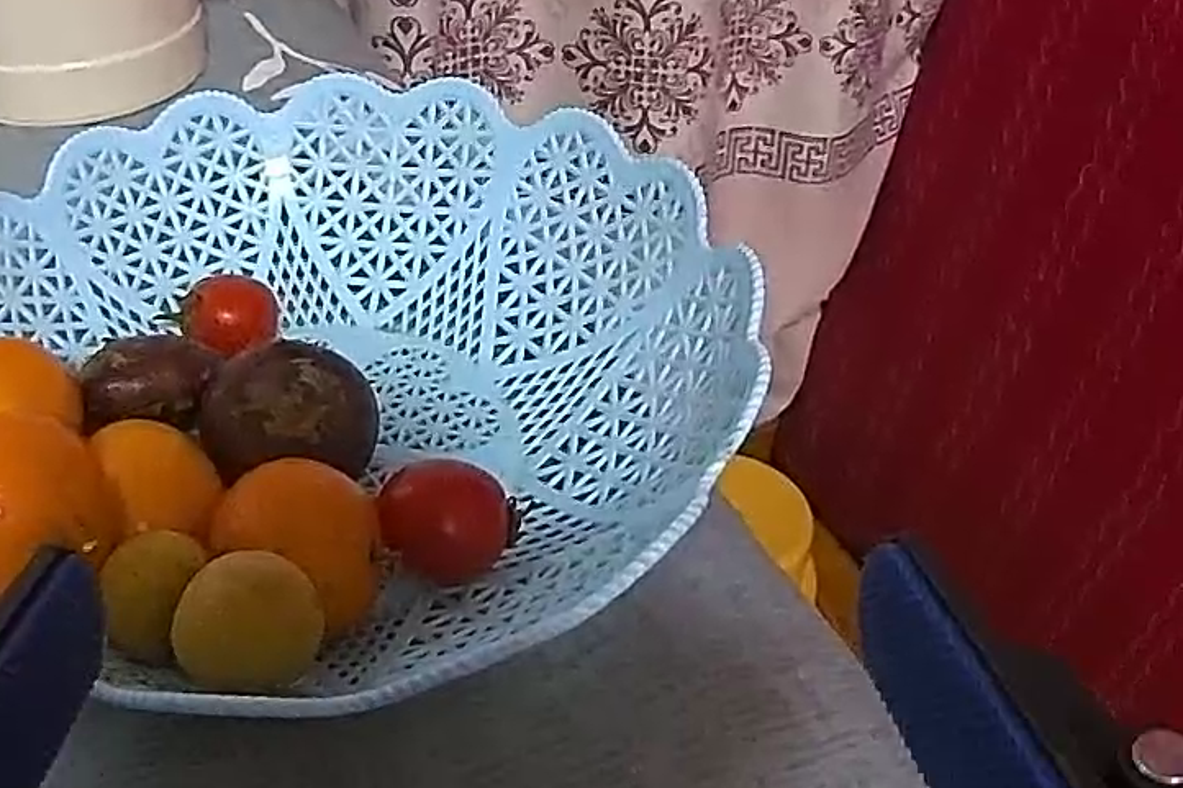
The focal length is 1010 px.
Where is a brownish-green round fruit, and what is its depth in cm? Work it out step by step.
Location: (285, 397)
Edges: (201, 413), (378, 406)
Apparent size = √((378 - 201)² + (413 - 406)²) = 177 px
Actual size ≈ 4.2 cm
Distance = focal length · actual size / apparent size = 1010 · 4.2 / 177 = 24.0 cm
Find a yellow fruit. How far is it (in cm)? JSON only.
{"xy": [248, 624], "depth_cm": 16.5}
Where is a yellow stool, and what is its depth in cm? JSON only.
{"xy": [777, 500], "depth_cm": 103.4}
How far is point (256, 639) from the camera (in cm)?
16.5
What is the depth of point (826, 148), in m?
0.964
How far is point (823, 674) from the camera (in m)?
0.201
